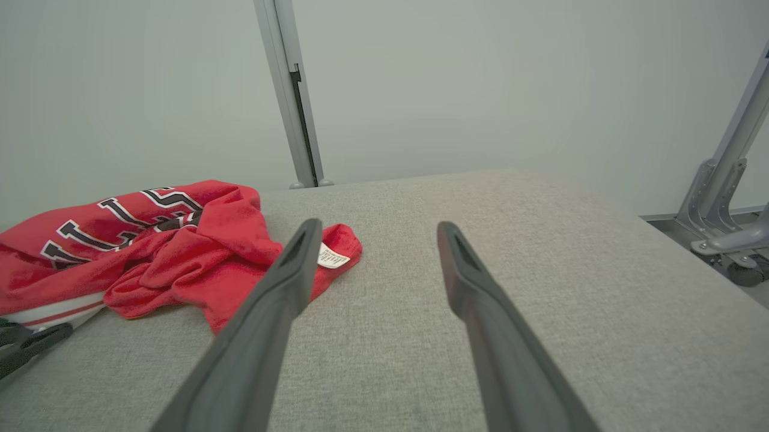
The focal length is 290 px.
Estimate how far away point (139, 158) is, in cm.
65.1
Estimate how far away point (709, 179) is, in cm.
66.7
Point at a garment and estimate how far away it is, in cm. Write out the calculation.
Location: (148, 249)
Opposite edges: (140, 191), (140, 315)
Size in pixels = 315 - 191 = 124 px
Physical size ≈ 9.9 cm
Distance from the camera = focal length * physical size / size in pixels = 290 * 9.9 / 124 = 23.2 cm
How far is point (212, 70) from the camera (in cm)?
57.1
